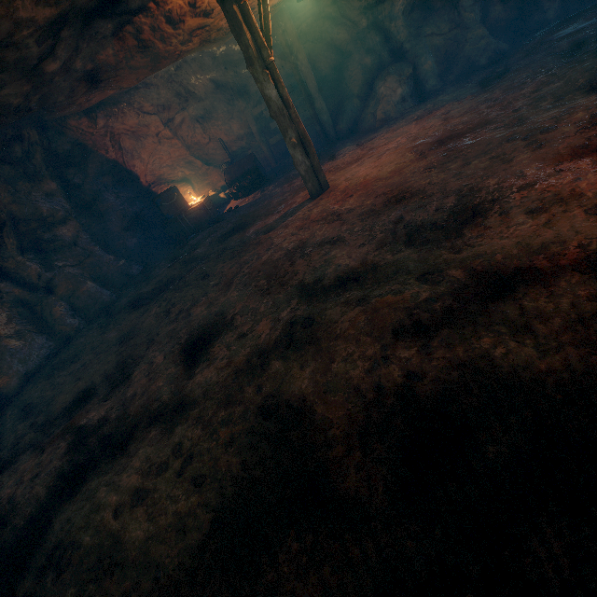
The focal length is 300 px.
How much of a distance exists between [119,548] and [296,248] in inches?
184

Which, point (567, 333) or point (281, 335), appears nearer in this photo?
point (567, 333)

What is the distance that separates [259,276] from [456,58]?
36.8ft

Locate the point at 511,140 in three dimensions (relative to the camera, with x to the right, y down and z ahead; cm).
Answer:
(326, -242, 457)

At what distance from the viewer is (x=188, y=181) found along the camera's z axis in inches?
577

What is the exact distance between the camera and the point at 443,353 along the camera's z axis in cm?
245

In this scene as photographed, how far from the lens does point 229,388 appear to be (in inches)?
137

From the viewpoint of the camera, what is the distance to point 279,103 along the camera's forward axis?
6.56 metres

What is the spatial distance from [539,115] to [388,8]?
8223 millimetres

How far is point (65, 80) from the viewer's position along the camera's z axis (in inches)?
251

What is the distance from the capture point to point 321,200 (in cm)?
730

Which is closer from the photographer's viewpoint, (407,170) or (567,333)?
(567,333)

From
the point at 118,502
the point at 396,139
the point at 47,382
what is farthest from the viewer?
the point at 396,139

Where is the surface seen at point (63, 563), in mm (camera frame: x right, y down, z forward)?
(-2039, 2306, 2594)

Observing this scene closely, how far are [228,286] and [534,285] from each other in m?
4.60

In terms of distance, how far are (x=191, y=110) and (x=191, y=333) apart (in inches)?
508

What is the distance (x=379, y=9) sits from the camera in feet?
32.6

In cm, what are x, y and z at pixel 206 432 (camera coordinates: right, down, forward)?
(-95, 139, 310)

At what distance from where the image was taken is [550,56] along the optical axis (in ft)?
22.8

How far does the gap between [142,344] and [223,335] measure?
214 cm

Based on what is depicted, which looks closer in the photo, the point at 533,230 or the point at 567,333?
the point at 567,333

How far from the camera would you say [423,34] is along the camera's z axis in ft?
33.9

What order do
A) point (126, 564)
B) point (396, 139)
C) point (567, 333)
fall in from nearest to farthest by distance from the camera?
point (567, 333) < point (126, 564) < point (396, 139)
